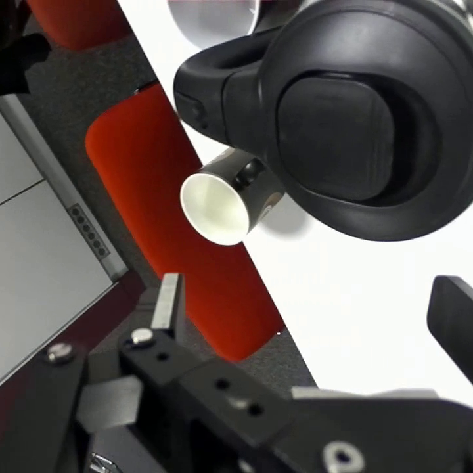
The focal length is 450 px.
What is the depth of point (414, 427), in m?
0.083
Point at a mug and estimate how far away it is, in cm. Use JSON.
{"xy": [241, 191], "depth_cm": 44.9}
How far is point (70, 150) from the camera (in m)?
2.038
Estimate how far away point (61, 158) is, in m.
2.112
